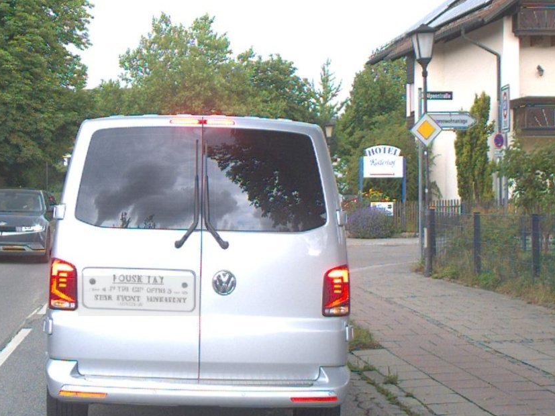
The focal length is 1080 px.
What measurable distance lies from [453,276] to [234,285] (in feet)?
41.0

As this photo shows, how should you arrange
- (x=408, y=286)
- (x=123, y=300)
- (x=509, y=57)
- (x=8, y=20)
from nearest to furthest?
(x=123, y=300) → (x=408, y=286) → (x=509, y=57) → (x=8, y=20)

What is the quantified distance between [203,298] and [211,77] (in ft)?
243

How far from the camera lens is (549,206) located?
1559 cm

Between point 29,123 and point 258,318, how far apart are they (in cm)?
4255

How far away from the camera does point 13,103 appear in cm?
4629

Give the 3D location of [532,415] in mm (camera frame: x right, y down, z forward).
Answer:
(1719, 1348, 7652)

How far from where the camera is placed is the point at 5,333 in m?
11.7

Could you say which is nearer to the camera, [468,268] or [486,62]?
[468,268]

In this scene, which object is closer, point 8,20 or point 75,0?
point 8,20

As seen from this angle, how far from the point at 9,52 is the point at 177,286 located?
43.4 metres

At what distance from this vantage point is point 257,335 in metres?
6.14

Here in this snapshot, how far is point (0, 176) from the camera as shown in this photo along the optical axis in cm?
5511

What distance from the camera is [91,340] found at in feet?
20.0

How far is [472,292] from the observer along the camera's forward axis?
51.6 feet

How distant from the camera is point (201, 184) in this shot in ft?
20.2

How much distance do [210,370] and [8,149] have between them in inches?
1673

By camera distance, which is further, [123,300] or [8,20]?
[8,20]

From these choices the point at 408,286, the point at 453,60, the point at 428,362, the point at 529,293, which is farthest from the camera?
the point at 453,60

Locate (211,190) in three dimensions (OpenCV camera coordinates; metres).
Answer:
(-0.37, -0.09, 6.16)

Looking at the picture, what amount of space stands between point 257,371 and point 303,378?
10.4 inches

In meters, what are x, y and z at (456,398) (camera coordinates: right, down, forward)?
(1.33, 1.37, 8.39)

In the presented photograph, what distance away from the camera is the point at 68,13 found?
51.1 metres
